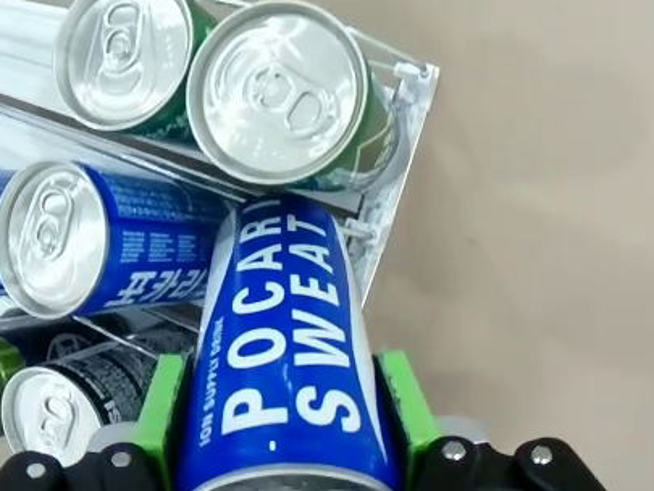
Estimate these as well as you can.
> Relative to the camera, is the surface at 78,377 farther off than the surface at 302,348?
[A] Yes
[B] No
A
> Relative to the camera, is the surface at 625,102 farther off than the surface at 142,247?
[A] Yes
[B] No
A
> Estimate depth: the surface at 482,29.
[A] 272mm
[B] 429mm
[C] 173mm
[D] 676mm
A
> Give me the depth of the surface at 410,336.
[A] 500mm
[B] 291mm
B
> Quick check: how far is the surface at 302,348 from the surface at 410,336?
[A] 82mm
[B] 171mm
B
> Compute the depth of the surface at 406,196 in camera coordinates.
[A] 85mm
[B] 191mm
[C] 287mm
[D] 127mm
C
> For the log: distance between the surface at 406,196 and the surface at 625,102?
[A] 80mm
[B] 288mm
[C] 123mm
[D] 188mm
C
